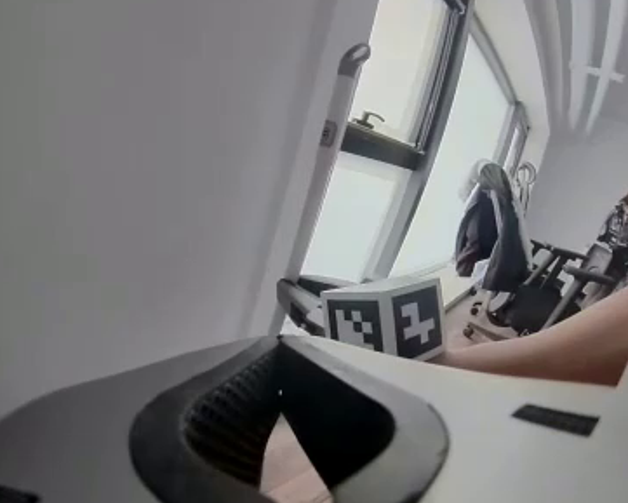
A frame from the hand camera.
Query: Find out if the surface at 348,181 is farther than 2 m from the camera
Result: no
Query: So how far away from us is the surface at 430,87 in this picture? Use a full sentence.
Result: The estimated depth of the surface at 430,87 from the camera is 1.047 m.
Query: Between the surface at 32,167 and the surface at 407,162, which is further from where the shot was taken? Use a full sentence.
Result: Between the surface at 407,162 and the surface at 32,167, the object deeper in the scene is the surface at 407,162.
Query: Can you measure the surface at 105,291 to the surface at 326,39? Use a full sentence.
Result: The surface at 326,39 lies at a distance from the surface at 105,291 of about 0.491 m.
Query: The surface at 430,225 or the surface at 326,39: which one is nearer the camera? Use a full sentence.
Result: Measured from the camera, the closer of the surface at 430,225 and the surface at 326,39 is the surface at 326,39.
